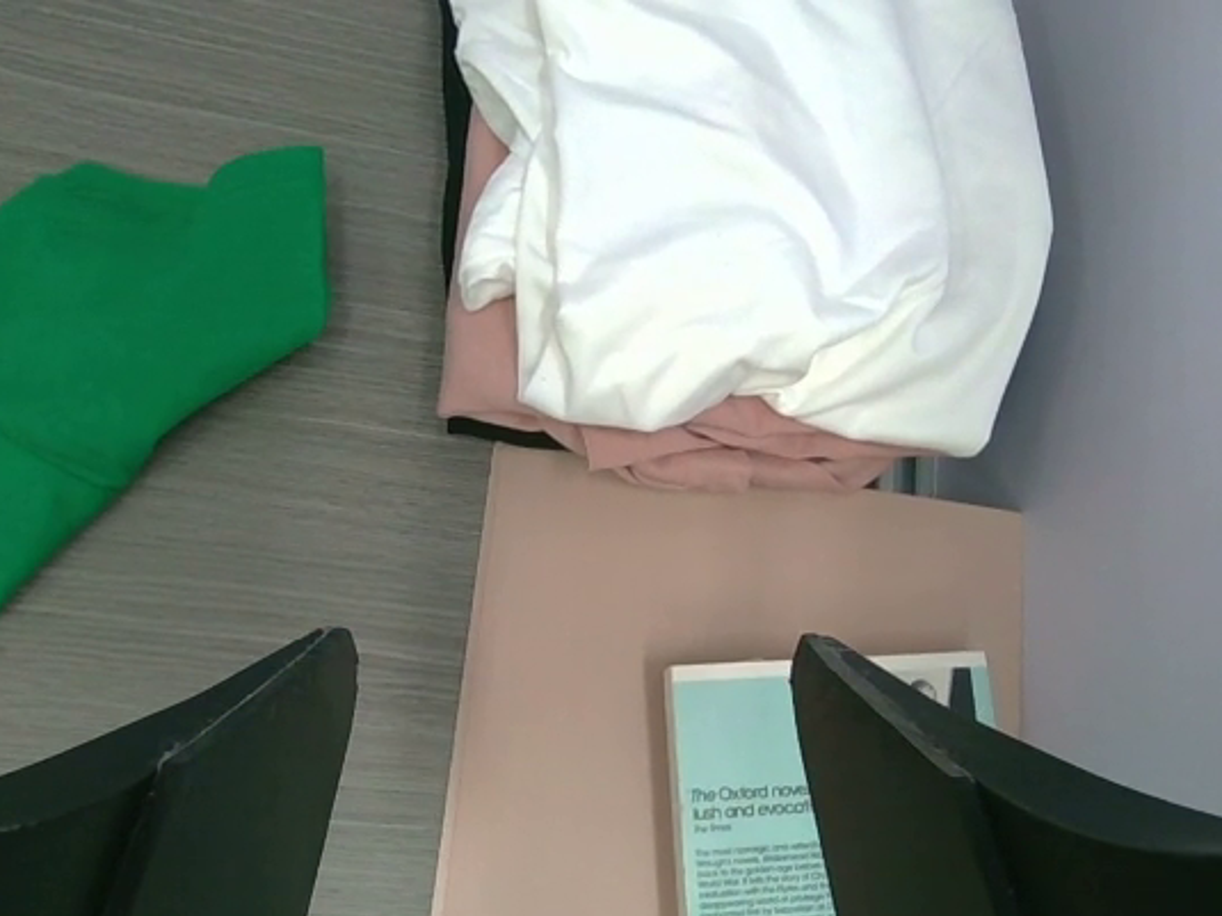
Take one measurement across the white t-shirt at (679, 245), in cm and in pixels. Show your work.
Physical size ≈ 22.7 cm
Opposite edges: (460, 245), (1049, 245)
Size in pixels = 1049 − 460 = 589 px
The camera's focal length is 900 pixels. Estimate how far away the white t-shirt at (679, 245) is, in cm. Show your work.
Distance = focal length × physical size / size in pixels = 900 × 22.7 / 589 = 34.7 cm
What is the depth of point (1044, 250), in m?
0.345
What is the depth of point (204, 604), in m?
0.339
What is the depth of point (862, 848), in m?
0.115
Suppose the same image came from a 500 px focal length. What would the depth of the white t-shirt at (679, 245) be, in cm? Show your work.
Distance = focal length × physical size / size in pixels = 500 × 22.7 / 589 = 19.3 cm
